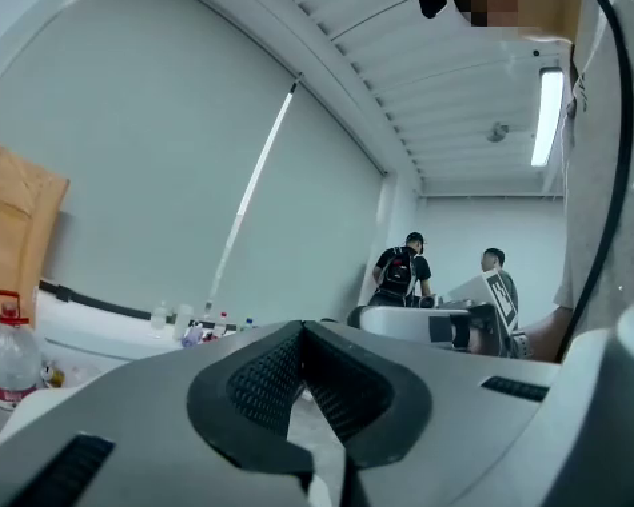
Pixel 349,104 is how far from the camera? Reply in plain English.
1.78 metres or so.
Is pixel 385,318 further back in the scene than pixel 409,143? Write 1 for yes and 0 for no.
0
Would you say pixel 466,143 or pixel 231,174 is farther from the camera? Reply in plain English.
Pixel 466,143 sits farther back.
